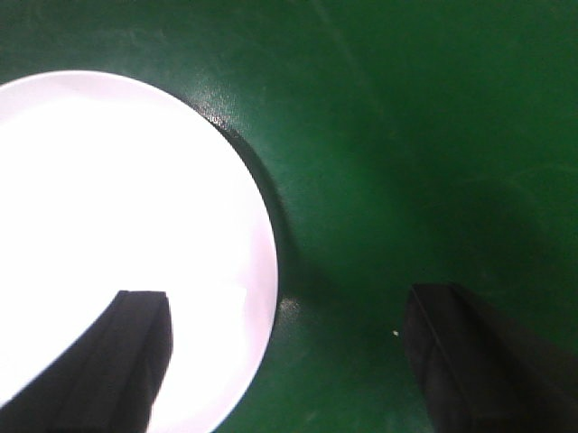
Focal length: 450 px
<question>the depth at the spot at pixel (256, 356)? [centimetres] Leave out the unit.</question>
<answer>20.8</answer>
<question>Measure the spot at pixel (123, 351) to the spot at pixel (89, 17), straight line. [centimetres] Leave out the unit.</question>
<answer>18.8</answer>
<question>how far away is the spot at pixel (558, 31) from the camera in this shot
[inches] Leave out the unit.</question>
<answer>8.0</answer>
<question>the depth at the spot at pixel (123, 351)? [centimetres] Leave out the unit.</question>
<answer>8.9</answer>
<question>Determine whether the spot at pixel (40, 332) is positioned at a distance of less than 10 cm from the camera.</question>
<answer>No</answer>
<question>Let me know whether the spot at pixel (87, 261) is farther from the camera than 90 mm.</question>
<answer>Yes</answer>
